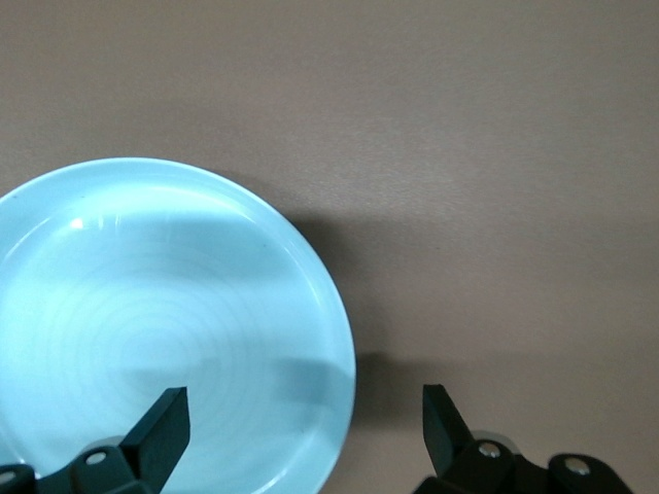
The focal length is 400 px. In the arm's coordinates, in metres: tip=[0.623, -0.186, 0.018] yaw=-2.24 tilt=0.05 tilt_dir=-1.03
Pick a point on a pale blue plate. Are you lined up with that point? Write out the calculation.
Pale blue plate: pixel (151, 277)
Spot straight below the gripper: (307, 373)
Gap right in the picture ≈ -0.072 m
Gap up in the picture ≈ 0.045 m
Picture right, in the arm's axes = (cos(yaw), sin(yaw)) = (cos(-2.24), sin(-2.24)) = (-0.620, -0.784)
Picture up, in the arm's axes = (-sin(yaw), cos(yaw)) = (0.784, -0.620)
Move = gap right × picture right + gap up × picture up = -0.072 × (-0.620, -0.784) + 0.045 × (0.784, -0.620) = (0.080, 0.029) m
New position = tip + move = (0.623, -0.186) + (0.080, 0.029) = (0.703, -0.157) m
Length of the move = √(0.080² + 0.029²) = 0.085 m
Lined up (within 0.02 m)? 0.085 ≥ 0.02, so no
